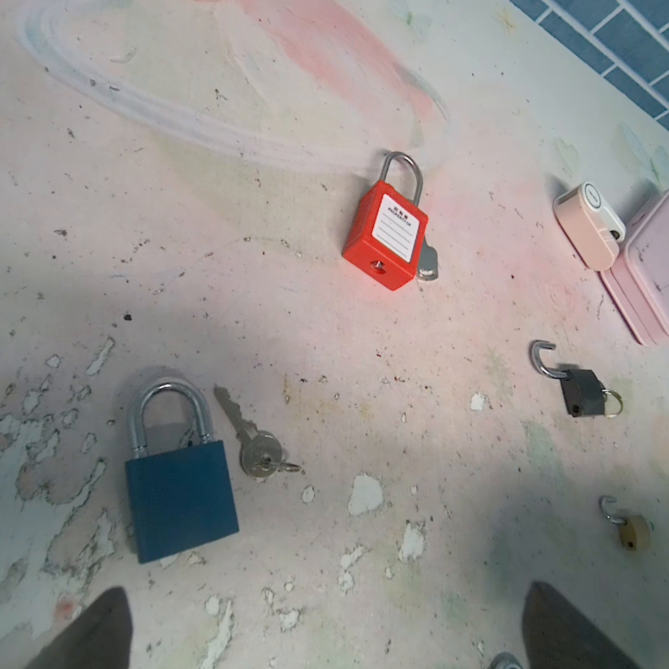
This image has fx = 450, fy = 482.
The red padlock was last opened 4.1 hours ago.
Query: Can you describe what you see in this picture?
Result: I see several padlocks of different colors and sizes, a key, and some pink items on a worn, paint-stained surface, with blue tiles in one corner.
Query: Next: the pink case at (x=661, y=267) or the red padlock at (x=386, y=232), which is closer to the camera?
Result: the red padlock
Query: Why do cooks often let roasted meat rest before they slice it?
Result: Resting helps the meat hold on to its juices when it is cut.
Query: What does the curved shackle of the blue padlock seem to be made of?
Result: It seems to be made of shiny metal.
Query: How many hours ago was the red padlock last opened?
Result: It was last opened 4.1 hours ago.
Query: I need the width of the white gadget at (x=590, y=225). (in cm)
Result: 4.2 cm
